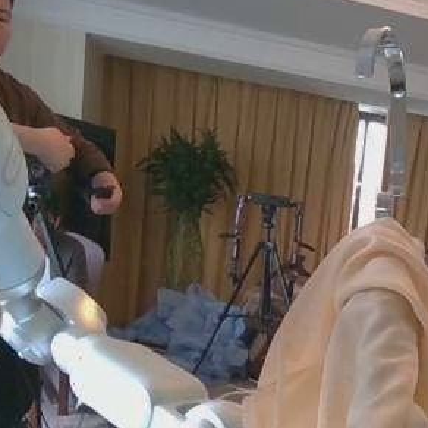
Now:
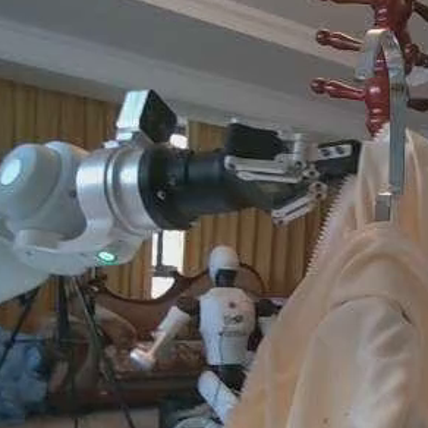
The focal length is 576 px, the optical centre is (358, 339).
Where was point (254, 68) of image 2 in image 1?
out of view
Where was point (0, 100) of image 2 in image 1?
[230, 97]
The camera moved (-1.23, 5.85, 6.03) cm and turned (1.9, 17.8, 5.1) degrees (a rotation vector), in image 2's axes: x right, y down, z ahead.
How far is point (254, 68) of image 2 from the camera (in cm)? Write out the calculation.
In image 1: out of view, so can't triangulate
Estimated depth ~ 425.8 cm
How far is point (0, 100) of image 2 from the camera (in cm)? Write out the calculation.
In image 1: (230, 97)
Lens distortion: too large to triangulate
Estimated depth ~ 420.8 cm
